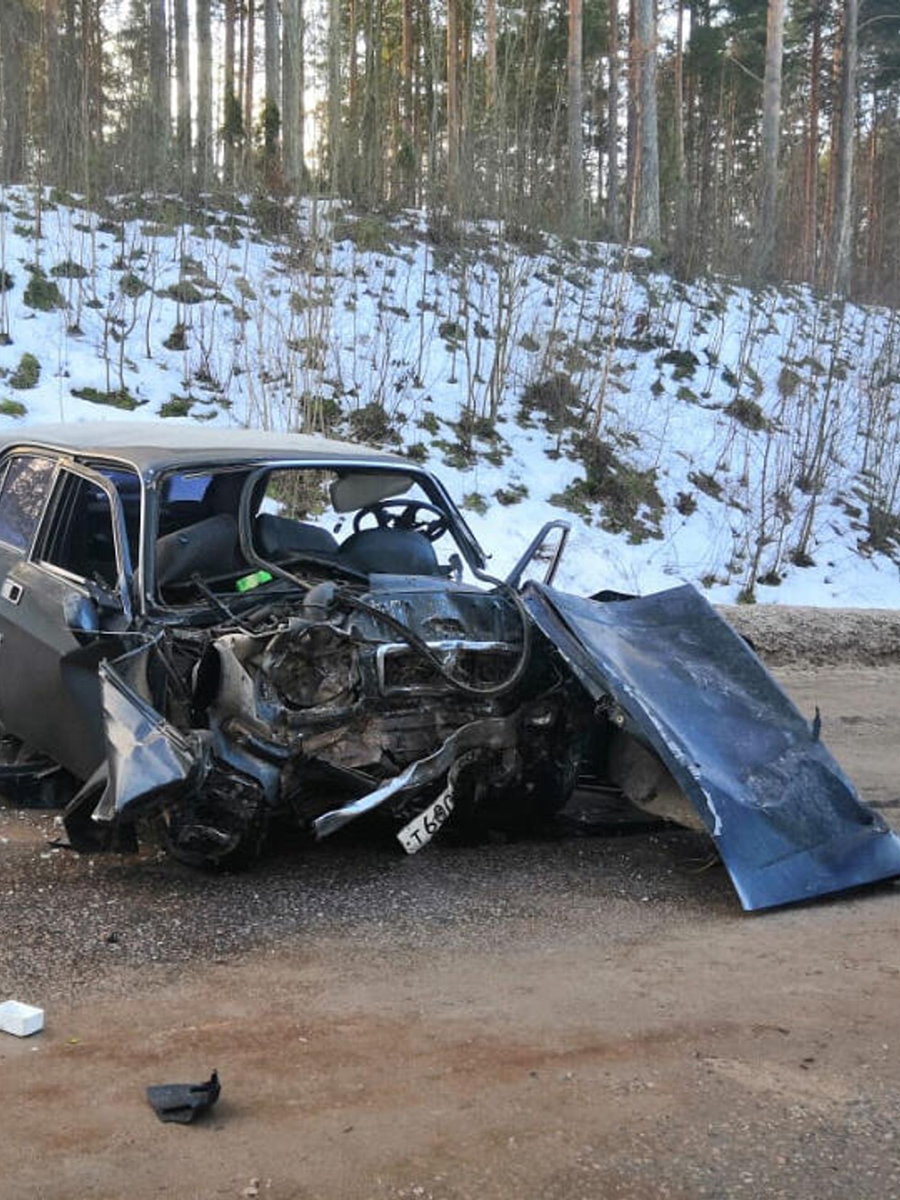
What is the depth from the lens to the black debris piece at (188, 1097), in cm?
294.1
